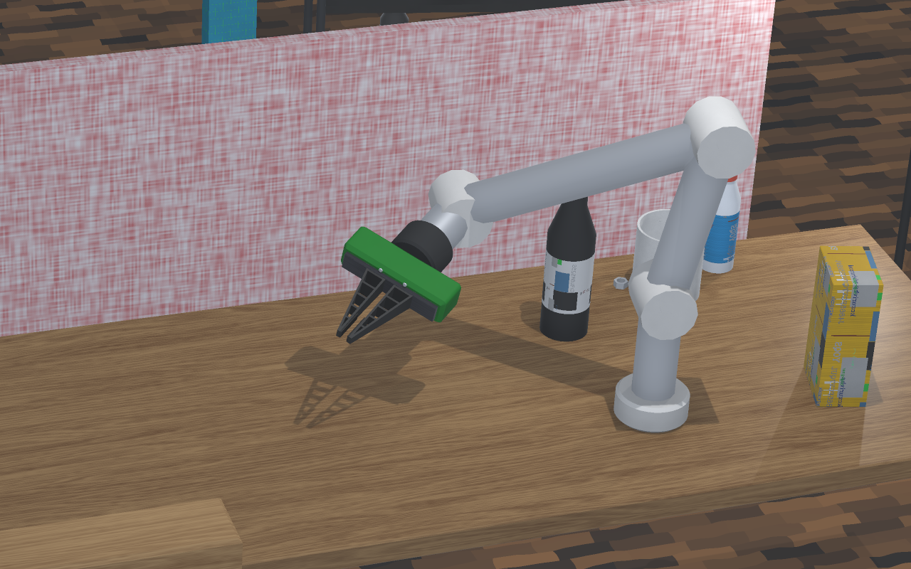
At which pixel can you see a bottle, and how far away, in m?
[568,272], 3.812 m

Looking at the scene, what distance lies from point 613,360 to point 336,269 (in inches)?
24.78

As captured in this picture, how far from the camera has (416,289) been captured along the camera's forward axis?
3.653m

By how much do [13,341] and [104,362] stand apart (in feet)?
0.397

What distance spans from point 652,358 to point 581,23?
75.0 cm

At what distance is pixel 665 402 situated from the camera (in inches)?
145.39

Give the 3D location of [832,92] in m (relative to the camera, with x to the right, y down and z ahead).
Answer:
(0.722, -0.369, 5.988)

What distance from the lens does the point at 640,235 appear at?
392.1cm

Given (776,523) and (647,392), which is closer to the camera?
(647,392)

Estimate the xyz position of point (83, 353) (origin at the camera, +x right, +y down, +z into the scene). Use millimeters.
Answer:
(-449, 84, 3776)

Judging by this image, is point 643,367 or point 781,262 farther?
point 781,262

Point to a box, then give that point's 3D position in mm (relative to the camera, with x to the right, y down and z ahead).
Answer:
(843, 326), at (460, 49, 3710)

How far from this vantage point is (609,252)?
4480mm

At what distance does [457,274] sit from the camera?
4.410 meters

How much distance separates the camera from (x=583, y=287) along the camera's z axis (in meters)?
3.830

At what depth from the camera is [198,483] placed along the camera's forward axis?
139.98 inches

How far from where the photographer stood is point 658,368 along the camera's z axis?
12.041 ft

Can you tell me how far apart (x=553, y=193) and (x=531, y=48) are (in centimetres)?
63.5

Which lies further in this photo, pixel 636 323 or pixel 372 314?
pixel 636 323
